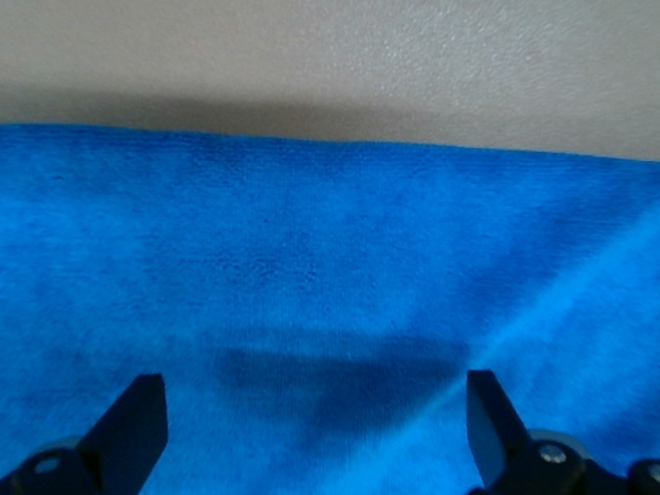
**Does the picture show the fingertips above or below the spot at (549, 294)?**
In the picture, the fingertips are below the spot at (549, 294).

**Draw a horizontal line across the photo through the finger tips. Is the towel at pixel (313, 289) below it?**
No.

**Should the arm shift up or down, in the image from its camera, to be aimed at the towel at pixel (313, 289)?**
It's up.

